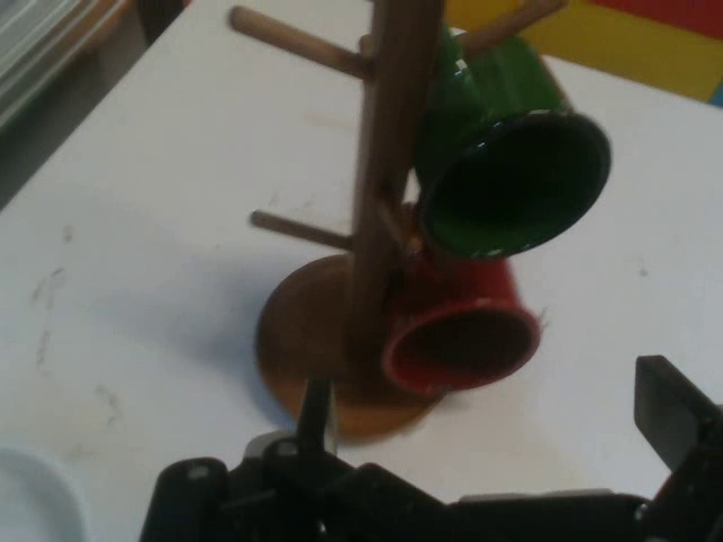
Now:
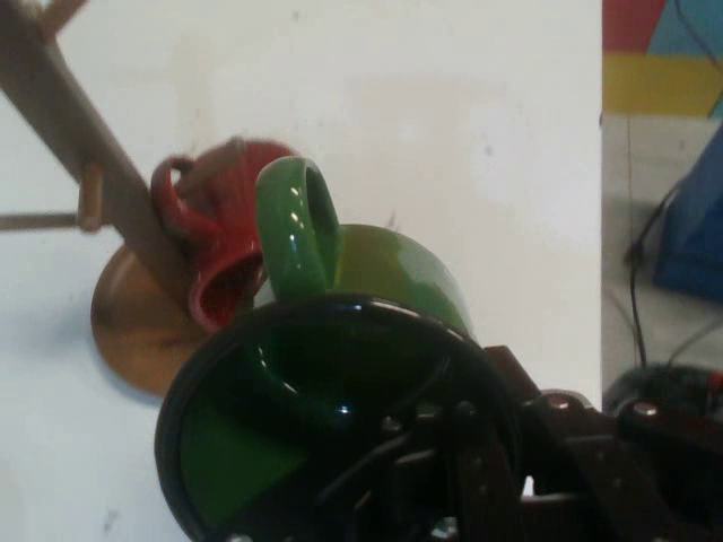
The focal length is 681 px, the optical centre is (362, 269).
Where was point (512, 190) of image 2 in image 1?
[663, 315]
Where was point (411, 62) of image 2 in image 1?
hidden
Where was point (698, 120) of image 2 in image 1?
out of view
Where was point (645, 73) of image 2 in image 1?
out of view
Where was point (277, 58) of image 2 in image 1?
hidden
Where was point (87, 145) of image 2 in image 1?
[395, 171]
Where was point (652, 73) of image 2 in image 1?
out of view
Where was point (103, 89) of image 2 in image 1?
[294, 125]
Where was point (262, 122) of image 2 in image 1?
hidden
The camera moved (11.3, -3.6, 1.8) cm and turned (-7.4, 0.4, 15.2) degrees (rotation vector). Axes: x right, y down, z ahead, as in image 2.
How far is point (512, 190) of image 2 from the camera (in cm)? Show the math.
Match in image 1: (663, 315)
Lens distortion: small
With the camera's turn undone = (663, 315) rotated by (7.4, -0.4, -15.2) degrees = (649, 148)
Parallax in x = 649 - 512 = 137 px
Pixels from centre = 649 - 362 = 287 px
Depth = (focal length · move right - pixels from centre · move ahead) / parallax = (681 · 11.3 - 287 · 1.8) / 137 = (7695.3 - 516.6) / 137 = 7178.7 / 137 = 52.4 cm
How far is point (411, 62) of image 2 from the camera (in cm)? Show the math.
Match in image 1: hidden, so can't triangulate
Depth by eye ≈ 58.9 cm
